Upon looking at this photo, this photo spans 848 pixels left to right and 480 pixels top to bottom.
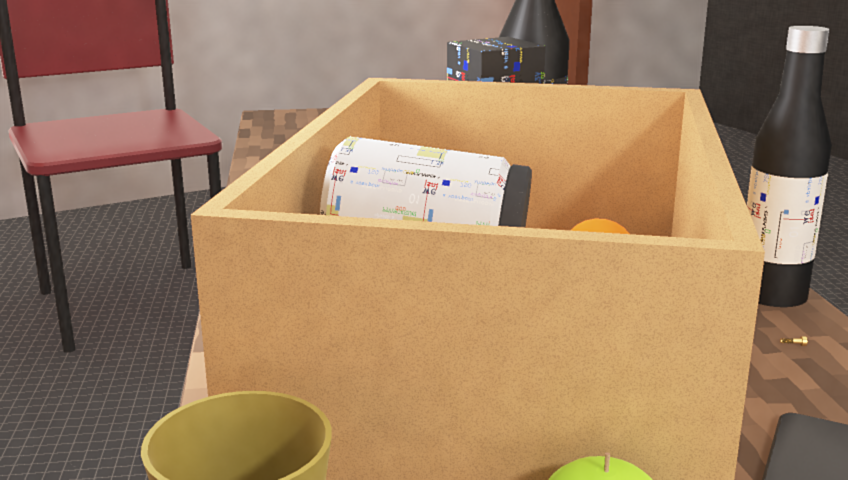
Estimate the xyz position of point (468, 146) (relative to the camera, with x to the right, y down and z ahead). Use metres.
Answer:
(0.041, -0.087, 0.872)

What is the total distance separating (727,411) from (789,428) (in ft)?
0.470

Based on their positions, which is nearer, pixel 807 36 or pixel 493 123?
pixel 807 36

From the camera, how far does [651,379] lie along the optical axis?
49.5 centimetres

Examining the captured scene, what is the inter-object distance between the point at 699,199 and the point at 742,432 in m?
0.159

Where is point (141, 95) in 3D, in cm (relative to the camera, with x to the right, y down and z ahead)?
(-95.5, -48.8, 317.2)

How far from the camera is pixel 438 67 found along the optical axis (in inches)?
145.04

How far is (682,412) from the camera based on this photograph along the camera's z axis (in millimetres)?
498

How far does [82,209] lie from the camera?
125.11 inches

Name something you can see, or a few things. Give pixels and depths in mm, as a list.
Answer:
- bottle [792,172]: 763 mm

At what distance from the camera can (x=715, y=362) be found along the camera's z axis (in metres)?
0.485

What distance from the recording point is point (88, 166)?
6.833ft

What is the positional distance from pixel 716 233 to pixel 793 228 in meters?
0.270

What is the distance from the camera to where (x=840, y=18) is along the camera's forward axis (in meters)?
3.651

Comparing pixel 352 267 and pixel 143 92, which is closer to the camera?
pixel 352 267

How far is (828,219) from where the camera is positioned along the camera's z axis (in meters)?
3.067

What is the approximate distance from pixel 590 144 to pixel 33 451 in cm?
141.4

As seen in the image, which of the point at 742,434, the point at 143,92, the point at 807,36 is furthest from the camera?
the point at 143,92
